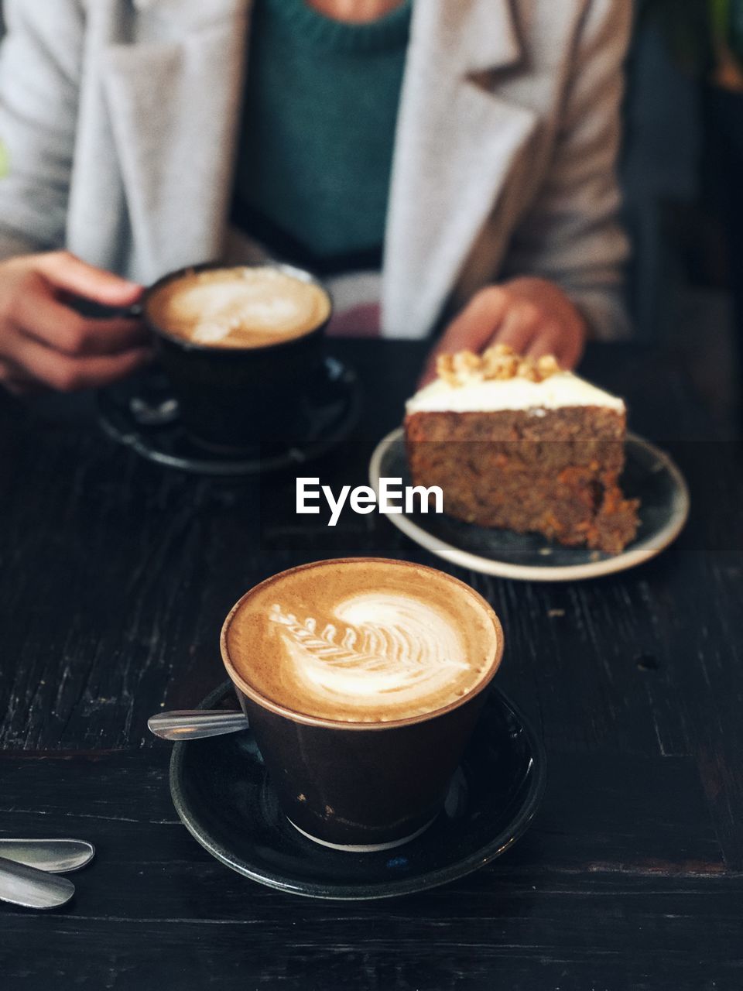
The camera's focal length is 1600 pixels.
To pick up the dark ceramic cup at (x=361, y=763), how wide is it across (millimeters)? The dark ceramic cup at (x=361, y=763): about 100 millimeters.
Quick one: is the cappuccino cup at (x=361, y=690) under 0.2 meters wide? yes
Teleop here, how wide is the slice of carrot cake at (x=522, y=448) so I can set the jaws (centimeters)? Approximately 8.8 centimeters.
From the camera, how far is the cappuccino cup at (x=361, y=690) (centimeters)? 55.6 centimeters from the camera.
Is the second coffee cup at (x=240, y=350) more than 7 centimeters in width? yes
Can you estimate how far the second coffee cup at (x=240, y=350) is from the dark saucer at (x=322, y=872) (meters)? Best guess: 0.309 meters.
